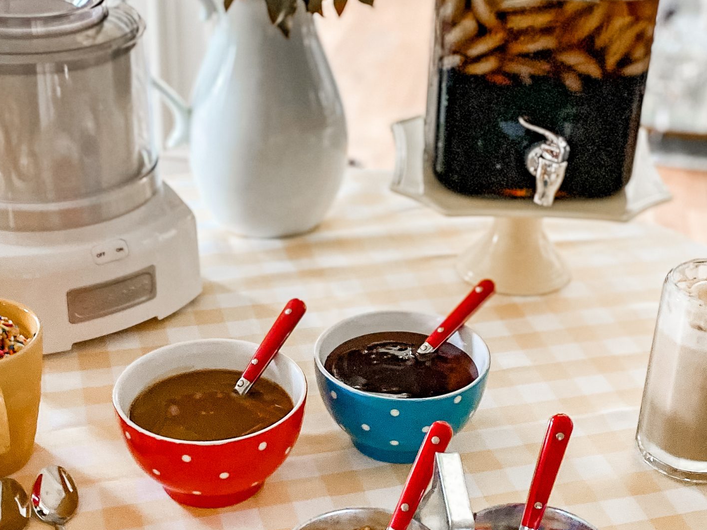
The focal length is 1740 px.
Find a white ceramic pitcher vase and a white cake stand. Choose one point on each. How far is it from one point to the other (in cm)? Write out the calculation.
White ceramic pitcher vase: pixel (261, 120), depth: about 146.8 cm
White cake stand: pixel (516, 218), depth: about 145.4 cm
Difference in the image plane: about 22.8 cm
Depth difference = 146.8 - 145.4 = 1.4 cm
Distance = sqrt(difference in the image plane^2 + depth difference^2) = sqrt(22.8^2 + 1.4^2) = 22.8 cm
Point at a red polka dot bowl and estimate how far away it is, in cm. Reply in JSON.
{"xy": [210, 456], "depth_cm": 114.5}
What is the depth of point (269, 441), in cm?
115.8
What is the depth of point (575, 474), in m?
1.240
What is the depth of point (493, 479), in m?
1.234
